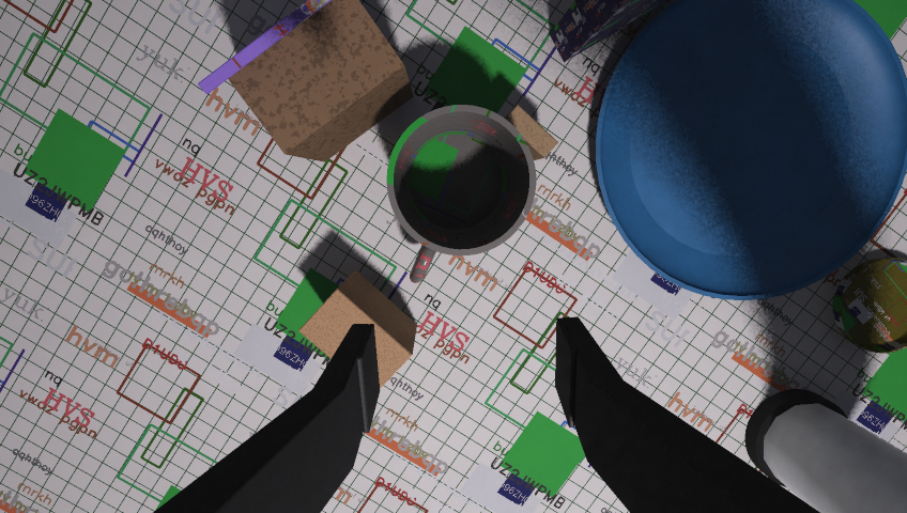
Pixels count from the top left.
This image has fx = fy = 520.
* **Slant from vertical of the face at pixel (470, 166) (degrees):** 90 deg
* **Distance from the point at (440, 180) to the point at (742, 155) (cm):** 26 cm
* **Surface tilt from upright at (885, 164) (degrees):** 56 deg
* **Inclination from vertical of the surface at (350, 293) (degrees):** 1 deg
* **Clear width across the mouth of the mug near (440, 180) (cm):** 9 cm
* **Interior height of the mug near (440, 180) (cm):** 12 cm
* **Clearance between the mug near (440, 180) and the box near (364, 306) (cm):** 4 cm
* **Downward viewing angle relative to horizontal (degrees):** 82 deg
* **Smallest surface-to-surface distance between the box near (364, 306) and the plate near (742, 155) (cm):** 19 cm
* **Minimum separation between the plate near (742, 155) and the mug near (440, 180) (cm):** 7 cm
